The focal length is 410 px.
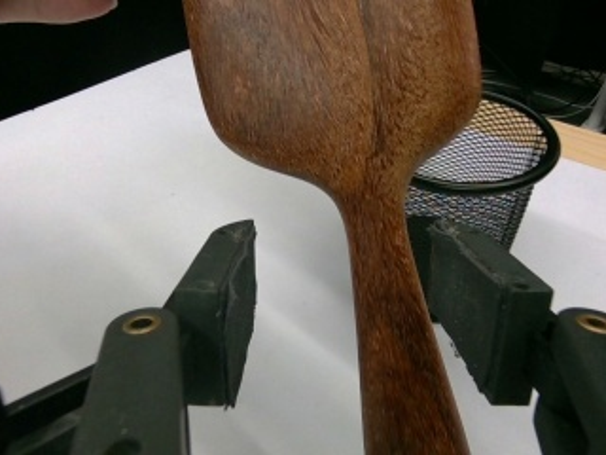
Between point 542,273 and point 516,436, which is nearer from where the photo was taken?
point 516,436

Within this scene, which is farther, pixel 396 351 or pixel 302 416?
pixel 302 416

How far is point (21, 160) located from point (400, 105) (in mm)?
404

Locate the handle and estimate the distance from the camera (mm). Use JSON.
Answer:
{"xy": [394, 321], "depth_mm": 108}

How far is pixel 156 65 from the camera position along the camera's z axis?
0.519 meters

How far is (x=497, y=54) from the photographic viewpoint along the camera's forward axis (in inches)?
59.85

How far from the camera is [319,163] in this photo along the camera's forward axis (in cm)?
11.3

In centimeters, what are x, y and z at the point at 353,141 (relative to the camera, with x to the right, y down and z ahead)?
(1.4, -2.3, 11.1)

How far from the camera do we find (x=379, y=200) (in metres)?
0.111

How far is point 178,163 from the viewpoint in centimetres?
35.9

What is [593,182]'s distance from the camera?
30.4cm

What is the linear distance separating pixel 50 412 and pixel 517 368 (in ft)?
0.250

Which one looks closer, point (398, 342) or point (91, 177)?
point (398, 342)

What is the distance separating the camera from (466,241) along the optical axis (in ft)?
0.285

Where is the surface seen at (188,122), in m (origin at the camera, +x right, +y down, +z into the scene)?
(-0.114, -0.104, 0.411)

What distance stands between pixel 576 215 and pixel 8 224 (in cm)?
41.6

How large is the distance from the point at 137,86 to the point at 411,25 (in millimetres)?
461

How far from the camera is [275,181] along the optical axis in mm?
333
